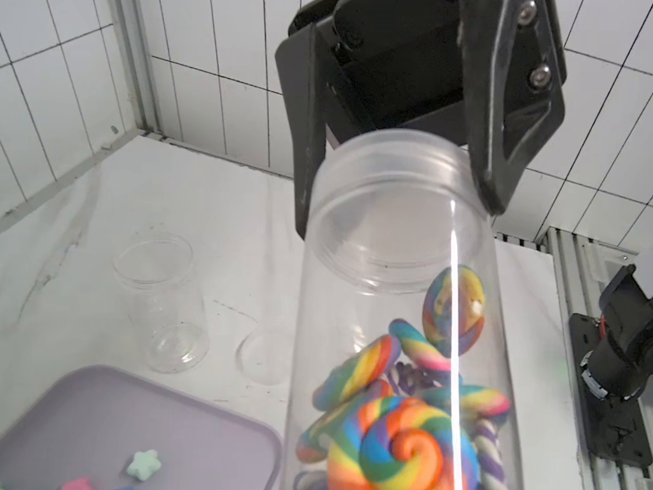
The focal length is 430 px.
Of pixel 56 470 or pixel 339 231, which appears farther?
pixel 56 470

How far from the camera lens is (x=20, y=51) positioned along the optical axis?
0.592 metres

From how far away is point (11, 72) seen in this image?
0.587m

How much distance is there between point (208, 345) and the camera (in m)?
0.474

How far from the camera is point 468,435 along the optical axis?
0.223 feet

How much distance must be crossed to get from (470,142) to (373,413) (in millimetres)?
69

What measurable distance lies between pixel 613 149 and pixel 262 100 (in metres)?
0.556

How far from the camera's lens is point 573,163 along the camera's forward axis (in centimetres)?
63.7

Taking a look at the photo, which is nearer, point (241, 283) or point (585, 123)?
point (241, 283)

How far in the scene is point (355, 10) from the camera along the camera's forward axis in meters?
0.158

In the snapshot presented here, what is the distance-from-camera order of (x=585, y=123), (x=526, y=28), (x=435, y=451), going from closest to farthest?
(x=435, y=451)
(x=526, y=28)
(x=585, y=123)

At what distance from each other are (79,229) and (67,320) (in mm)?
144

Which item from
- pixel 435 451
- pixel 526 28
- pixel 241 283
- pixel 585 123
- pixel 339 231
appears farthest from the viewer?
pixel 585 123

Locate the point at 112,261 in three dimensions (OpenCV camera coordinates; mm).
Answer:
(-244, 22, 554)

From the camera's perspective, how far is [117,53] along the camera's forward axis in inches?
29.05

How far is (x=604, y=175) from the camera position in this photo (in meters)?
0.631

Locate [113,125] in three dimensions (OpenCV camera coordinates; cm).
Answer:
(-31.9, -16.8, 75.4)

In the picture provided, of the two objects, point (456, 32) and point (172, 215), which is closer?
point (456, 32)

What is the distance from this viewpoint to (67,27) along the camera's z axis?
64.7 centimetres

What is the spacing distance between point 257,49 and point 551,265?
0.549 meters

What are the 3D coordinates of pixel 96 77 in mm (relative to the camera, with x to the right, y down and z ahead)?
(-318, -218, 707)

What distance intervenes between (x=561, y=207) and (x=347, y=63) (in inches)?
25.34

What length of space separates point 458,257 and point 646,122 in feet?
2.205
